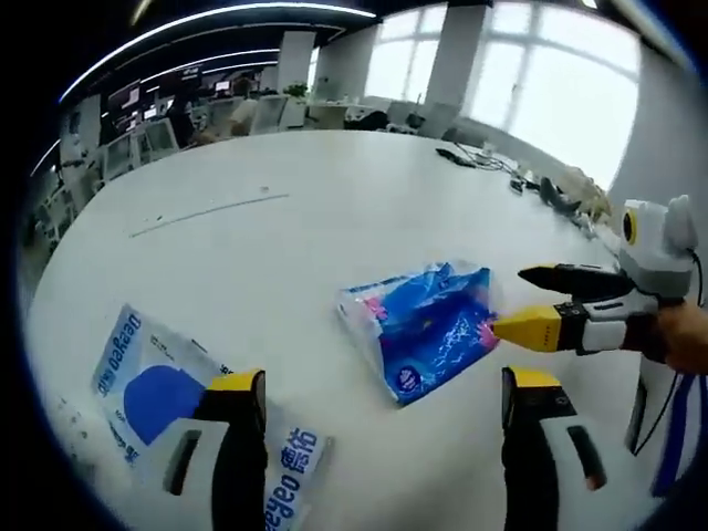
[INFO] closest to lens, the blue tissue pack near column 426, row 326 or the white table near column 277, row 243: The blue tissue pack
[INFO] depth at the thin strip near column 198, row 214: 275 millimeters
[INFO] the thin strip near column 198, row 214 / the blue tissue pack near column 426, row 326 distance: 355 millimeters
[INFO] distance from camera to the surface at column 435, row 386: 160 millimeters
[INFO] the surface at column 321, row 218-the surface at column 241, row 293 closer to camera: The surface at column 241, row 293
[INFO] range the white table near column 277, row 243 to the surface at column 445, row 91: 2889 millimeters
